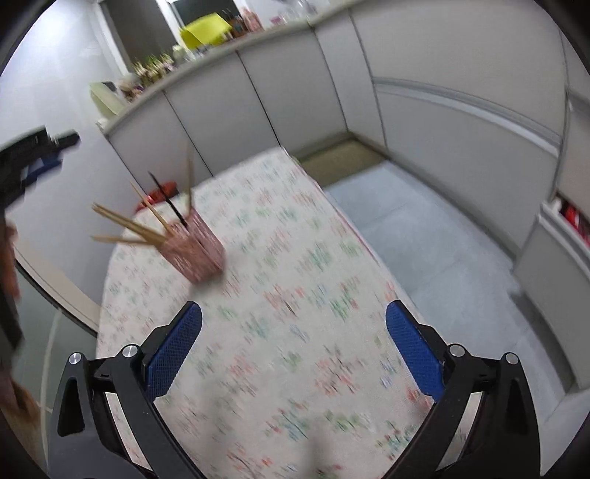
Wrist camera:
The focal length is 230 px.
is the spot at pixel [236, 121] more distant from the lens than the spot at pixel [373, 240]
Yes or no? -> yes
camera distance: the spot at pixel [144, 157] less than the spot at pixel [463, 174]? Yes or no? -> no
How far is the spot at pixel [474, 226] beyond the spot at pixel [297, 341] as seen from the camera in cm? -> 33.5 cm
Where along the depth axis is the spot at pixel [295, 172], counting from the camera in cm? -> 50.7 cm
